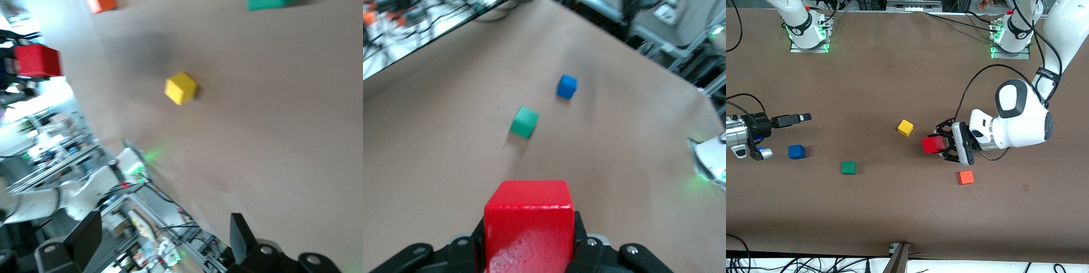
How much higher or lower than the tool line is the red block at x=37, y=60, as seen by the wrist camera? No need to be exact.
up 16 cm

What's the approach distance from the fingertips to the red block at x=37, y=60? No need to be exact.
22 cm

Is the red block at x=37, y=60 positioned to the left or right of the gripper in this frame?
left

